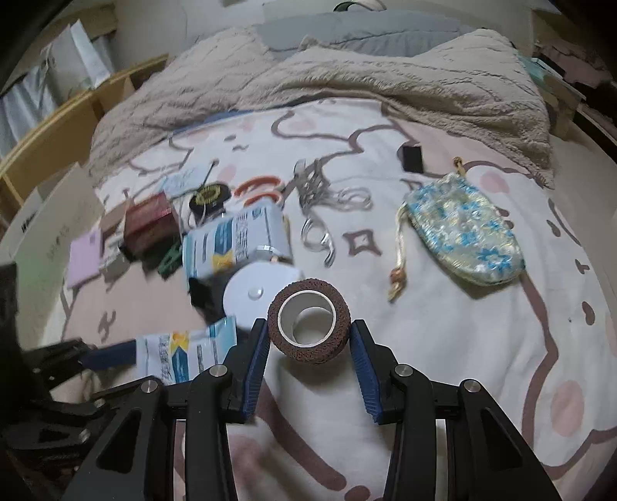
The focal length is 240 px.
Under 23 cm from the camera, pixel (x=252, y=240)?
Yes.
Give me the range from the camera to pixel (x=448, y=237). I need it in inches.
6.3 in.
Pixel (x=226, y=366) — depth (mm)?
80 mm.
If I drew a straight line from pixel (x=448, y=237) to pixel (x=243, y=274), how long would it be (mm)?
155 mm.
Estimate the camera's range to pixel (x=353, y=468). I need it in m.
0.091 m.
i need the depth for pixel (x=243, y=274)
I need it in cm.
16.5 cm.
